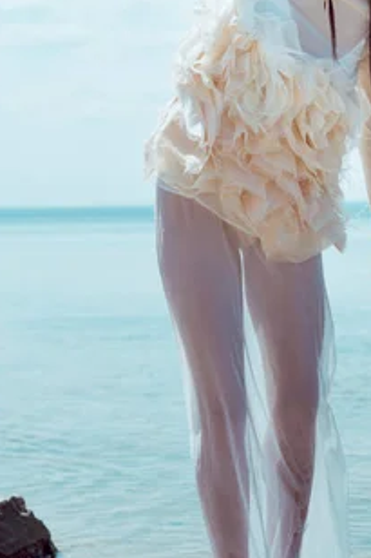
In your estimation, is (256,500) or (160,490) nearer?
(256,500)

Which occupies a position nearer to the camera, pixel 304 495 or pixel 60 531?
pixel 304 495

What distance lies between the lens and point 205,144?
3.63 metres

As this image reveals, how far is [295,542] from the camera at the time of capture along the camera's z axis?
3902 mm

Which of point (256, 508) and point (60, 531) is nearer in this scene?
point (256, 508)

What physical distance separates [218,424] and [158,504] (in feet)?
12.0

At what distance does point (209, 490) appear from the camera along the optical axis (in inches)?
151

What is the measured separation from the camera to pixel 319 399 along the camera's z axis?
387 centimetres

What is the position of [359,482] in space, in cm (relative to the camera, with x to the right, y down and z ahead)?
(91, 107, 792)

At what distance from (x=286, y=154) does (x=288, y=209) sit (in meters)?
0.13

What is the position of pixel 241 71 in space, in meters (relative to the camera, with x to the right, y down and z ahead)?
(0.14, -0.51, 3.64)

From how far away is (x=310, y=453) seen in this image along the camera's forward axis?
3.88m

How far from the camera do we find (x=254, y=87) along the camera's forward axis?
363 centimetres

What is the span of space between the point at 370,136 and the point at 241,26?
0.58 m

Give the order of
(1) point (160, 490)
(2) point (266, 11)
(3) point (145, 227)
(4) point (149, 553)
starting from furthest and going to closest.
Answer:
(3) point (145, 227), (1) point (160, 490), (4) point (149, 553), (2) point (266, 11)

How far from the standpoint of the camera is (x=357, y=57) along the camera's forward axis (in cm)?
382

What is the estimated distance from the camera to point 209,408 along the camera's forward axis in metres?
3.80

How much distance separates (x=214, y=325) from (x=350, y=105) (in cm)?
65

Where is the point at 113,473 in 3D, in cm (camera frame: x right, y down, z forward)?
(-39, 106, 823)

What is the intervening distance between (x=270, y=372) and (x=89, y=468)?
15.4 feet

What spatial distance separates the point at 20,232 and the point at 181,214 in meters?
61.2

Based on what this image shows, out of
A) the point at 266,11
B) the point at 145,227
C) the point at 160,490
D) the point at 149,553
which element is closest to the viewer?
the point at 266,11

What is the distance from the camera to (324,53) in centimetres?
374
